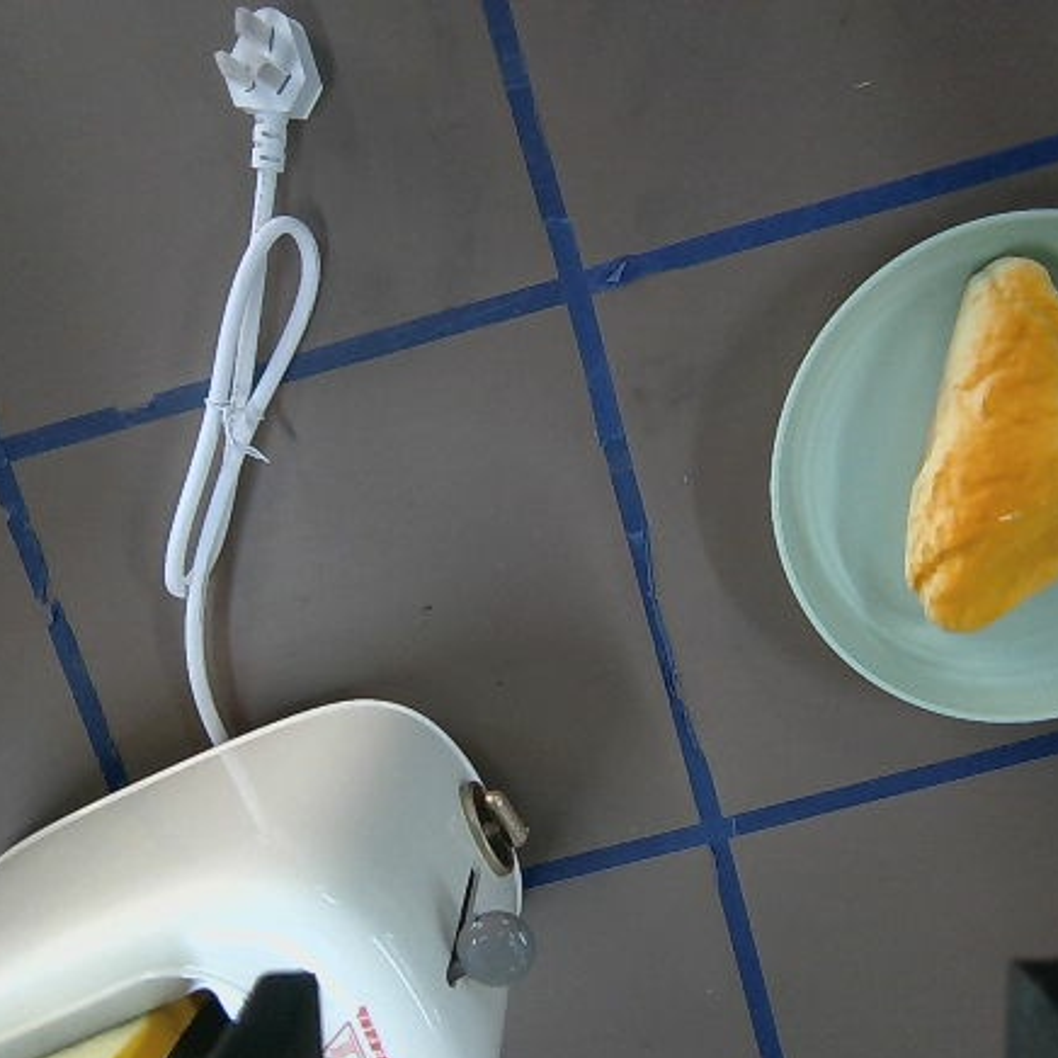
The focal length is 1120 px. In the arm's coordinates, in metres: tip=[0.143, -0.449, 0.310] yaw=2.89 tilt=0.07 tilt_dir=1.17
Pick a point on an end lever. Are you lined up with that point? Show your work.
End lever: pixel (493, 947)
Where the gripper would land: (610, 601)
Error right in the picture: about -0.040 m
Error up in the picture: about -0.084 m
Picture right, in the arm's axes = (cos(yaw), sin(yaw)) = (cos(2.89), sin(2.89)) = (-0.969, 0.249)
Picture up, in the arm's axes = (-sin(yaw), cos(yaw)) = (-0.249, -0.969)
Move = error right * picture right + error up * picture up = -0.040 * (-0.969, 0.249) + (-0.084) * (-0.249, -0.969) = (0.060, 0.071) m
New position = tip + move = (0.143, -0.449) + (0.060, 0.071) = (0.203, -0.378) m
Length of the move = sqrt(0.060^2 + 0.071^2) = 0.093 m
Lined up (within 0.02 m)? 0.093 >= 0.02, so no
